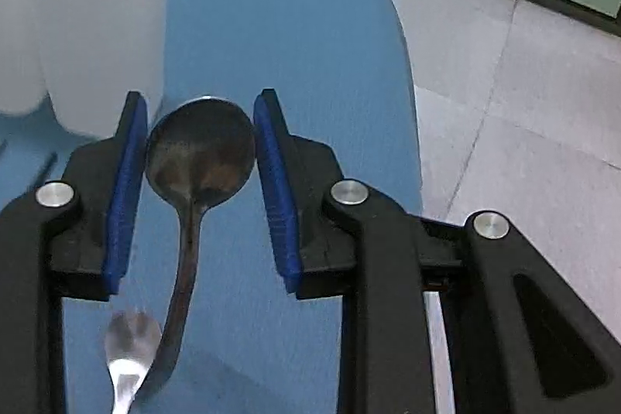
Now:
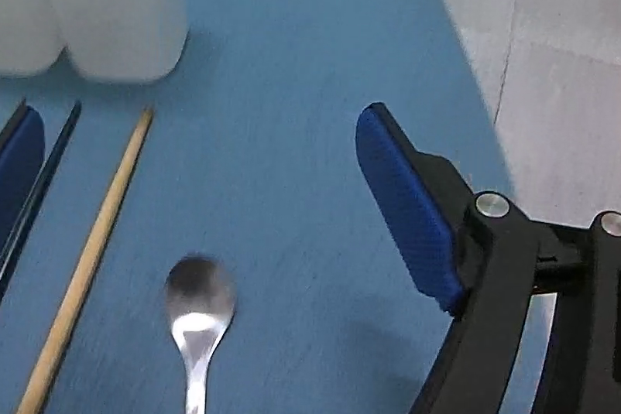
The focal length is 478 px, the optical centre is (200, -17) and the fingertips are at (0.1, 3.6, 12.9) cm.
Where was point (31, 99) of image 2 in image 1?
[11, 142]
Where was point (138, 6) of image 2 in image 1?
[120, 79]
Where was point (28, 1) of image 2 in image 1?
[20, 55]
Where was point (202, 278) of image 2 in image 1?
[136, 327]
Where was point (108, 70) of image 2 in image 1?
[85, 128]
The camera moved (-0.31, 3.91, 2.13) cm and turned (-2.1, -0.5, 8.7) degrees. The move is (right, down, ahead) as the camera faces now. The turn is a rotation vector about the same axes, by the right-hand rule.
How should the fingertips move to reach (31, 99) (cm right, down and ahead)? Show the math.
In image 1: (11, 142)
Lens distortion: too large to triangulate
Estimated depth ≈ 26.2 cm
Right of the camera ≈ -9.9 cm
Down from the camera ≈ 6.8 cm
Offset = (right, down, depth) - fingertips = (-9.9, 6.8, 26.2) - (0.1, 3.6, 12.9) = (-10.0, 3.2, 13.3) cm
Between the fingers? no
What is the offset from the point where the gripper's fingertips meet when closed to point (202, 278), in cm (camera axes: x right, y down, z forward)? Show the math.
In image 1: (136, 327)
Lens distortion: too large to triangulate
Estimated depth ≈ 15.6 cm
Right of the camera ≈ 0.1 cm
Down from the camera ≈ 11.2 cm
Offset = (right, down, depth) - fingertips = (0.1, 11.2, 15.6) - (0.1, 3.6, 12.9) = (0.0, 7.6, 2.7) cm
Between the fingers? no
